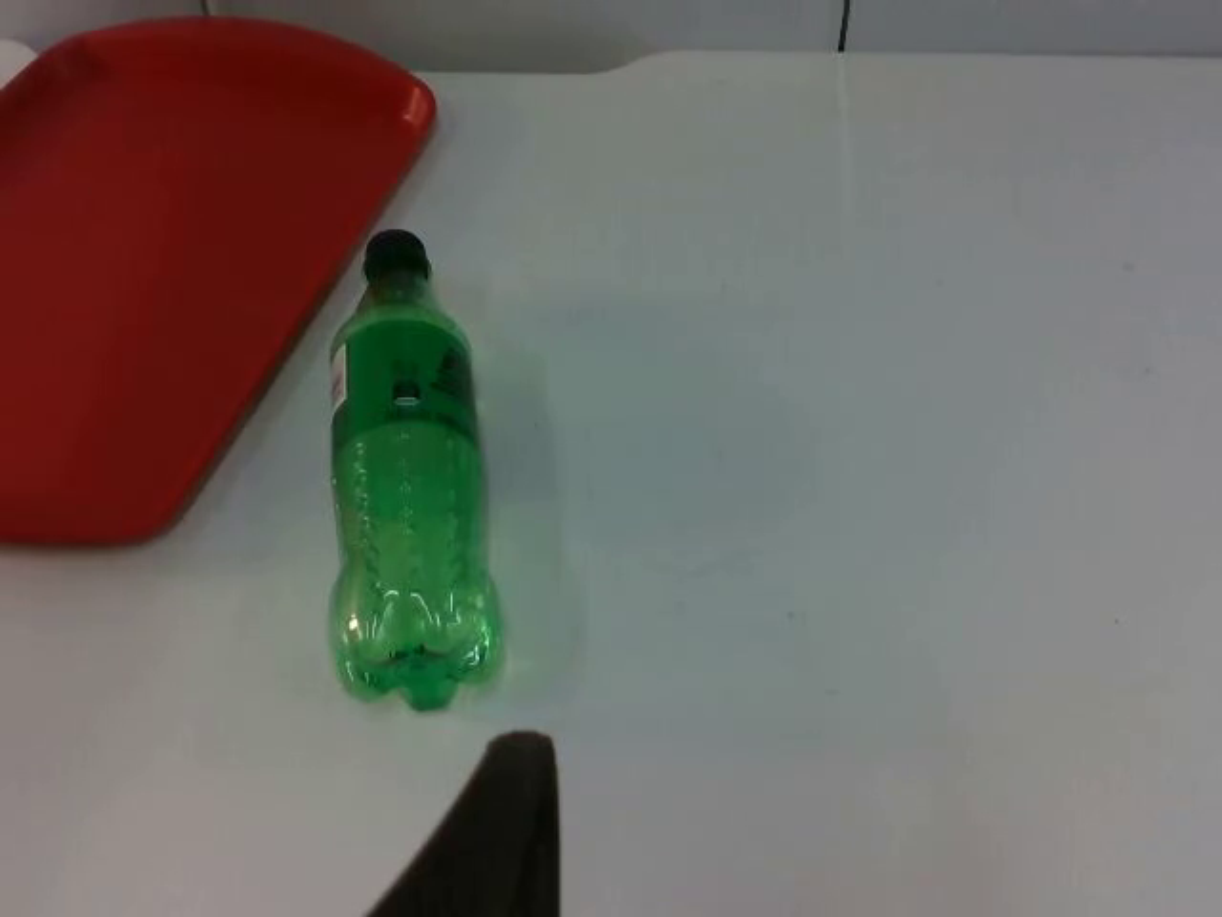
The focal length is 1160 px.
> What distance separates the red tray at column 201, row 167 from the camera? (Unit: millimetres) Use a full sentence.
Measured from the camera, the red tray at column 201, row 167 is 656 millimetres away.
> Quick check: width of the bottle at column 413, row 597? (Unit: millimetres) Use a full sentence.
The bottle at column 413, row 597 is approximately 57 millimetres in width.
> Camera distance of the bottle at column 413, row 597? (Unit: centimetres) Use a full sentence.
The depth of the bottle at column 413, row 597 is 42.1 centimetres.
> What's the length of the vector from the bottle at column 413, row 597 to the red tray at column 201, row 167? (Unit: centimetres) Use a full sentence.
From the bottle at column 413, row 597 to the red tray at column 201, row 167 it is 35.8 centimetres.
